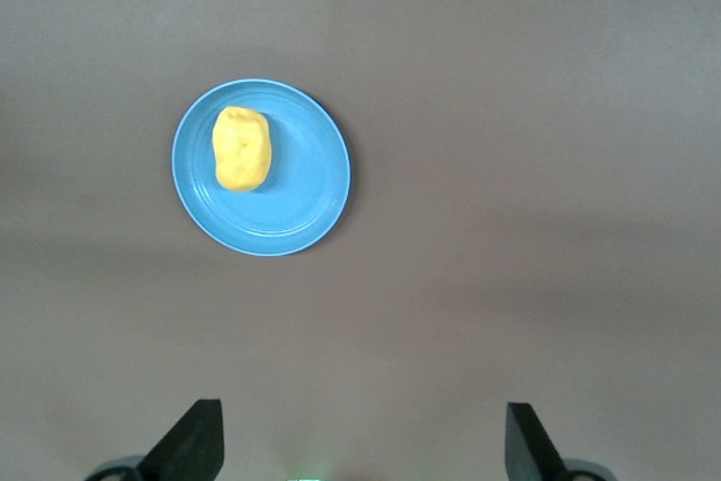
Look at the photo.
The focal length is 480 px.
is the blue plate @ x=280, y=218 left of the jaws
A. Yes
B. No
A
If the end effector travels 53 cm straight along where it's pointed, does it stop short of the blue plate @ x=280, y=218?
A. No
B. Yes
A
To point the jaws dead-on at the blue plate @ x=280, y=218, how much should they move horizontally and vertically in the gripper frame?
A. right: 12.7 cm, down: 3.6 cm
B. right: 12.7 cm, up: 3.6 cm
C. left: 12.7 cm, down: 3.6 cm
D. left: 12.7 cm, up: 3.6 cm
D
